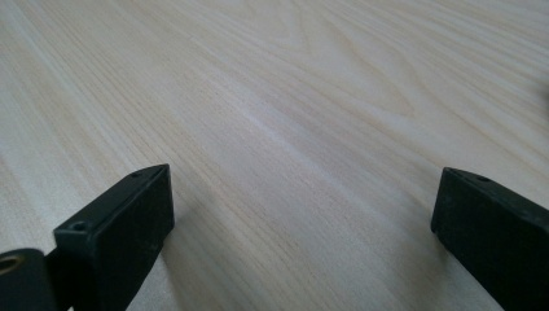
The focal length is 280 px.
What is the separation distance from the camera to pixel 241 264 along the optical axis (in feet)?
0.31

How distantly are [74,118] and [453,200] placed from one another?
144mm

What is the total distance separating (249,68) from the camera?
133 mm

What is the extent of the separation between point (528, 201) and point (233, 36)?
0.432 ft

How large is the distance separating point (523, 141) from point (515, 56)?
0.05m

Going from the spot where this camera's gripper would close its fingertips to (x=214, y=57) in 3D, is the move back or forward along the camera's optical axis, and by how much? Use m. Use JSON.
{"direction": "forward", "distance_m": 0.024}

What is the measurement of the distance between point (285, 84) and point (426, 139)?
6.4cm

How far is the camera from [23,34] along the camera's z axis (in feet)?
0.47

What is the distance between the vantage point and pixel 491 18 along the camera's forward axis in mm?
149

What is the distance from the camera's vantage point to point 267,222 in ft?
0.33

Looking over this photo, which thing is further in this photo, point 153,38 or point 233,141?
point 153,38

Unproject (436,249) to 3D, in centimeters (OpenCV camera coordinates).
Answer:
(5.6, 3.2, 9.5)

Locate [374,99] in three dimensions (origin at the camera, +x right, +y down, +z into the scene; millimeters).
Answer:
(45, -25, 125)

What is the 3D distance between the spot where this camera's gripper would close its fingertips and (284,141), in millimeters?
13

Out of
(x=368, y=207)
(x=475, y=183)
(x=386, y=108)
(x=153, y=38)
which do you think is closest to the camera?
(x=475, y=183)

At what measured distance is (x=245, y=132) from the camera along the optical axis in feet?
0.38

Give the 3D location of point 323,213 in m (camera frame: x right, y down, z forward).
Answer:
(0.018, 0.021, 0.101)

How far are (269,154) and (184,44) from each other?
7.5 centimetres

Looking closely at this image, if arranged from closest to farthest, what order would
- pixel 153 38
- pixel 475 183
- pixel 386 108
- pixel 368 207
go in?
pixel 475 183 → pixel 368 207 → pixel 386 108 → pixel 153 38

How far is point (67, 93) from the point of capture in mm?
126

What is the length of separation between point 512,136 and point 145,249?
14.2 cm

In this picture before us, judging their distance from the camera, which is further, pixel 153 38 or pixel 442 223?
pixel 153 38

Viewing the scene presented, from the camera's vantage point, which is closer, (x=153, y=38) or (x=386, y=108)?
(x=386, y=108)

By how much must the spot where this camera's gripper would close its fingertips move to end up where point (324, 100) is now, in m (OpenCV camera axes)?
(0.013, -0.031, 0.012)

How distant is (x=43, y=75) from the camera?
0.13m

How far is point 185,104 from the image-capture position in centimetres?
12.3

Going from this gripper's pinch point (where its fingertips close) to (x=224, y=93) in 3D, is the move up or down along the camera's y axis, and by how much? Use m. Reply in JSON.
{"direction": "up", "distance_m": 0.034}
